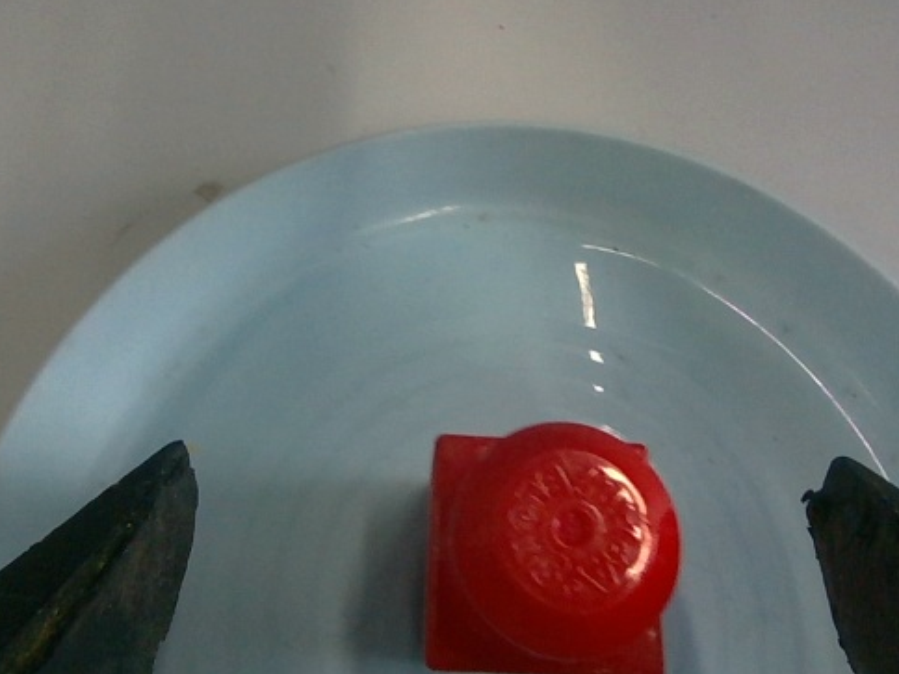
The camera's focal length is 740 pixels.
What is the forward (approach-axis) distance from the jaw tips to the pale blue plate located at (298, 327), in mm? Around 50 millimeters
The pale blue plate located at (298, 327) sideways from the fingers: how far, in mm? Left 39 millimeters
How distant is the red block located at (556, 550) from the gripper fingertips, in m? Around 0.020 meters
